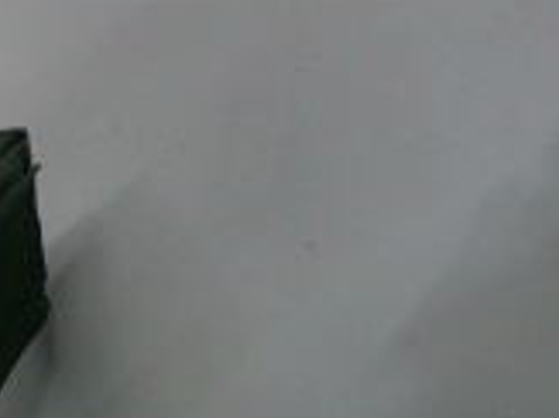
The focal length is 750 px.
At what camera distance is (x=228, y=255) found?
107 mm

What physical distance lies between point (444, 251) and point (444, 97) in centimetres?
2.6

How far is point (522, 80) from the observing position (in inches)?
4.58

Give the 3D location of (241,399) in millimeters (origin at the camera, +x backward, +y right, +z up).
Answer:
(-98, -5, -25)

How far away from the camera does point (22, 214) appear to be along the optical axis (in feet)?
0.287

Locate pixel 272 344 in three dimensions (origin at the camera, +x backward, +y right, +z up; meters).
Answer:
(-0.101, -0.001, -0.018)

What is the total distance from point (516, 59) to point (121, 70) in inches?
2.50

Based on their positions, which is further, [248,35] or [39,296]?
[248,35]

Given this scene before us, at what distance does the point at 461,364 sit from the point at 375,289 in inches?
0.59

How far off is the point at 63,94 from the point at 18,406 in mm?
49

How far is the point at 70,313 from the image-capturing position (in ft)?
0.342

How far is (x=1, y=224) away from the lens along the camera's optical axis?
0.082 meters

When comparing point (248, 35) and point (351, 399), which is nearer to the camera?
point (351, 399)

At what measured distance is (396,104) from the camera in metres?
0.116

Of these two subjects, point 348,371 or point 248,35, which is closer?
point 348,371

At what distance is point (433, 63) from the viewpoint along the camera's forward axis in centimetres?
11.8

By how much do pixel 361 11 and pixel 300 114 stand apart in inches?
0.88

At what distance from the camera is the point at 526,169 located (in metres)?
0.110

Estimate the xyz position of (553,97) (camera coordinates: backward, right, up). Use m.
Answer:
(-0.115, 0.043, 0.017)

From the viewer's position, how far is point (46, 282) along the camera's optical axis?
0.343 feet
